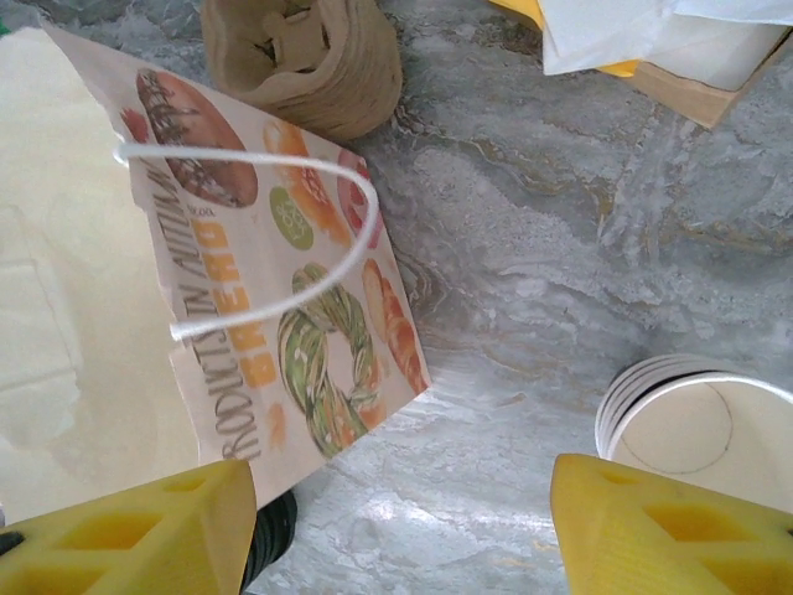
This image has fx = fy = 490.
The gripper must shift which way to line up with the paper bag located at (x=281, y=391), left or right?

left

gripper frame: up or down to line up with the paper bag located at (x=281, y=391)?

down

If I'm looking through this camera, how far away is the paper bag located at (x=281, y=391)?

about 8.3 inches

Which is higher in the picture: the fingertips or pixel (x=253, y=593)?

the fingertips

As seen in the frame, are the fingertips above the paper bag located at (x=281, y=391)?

no

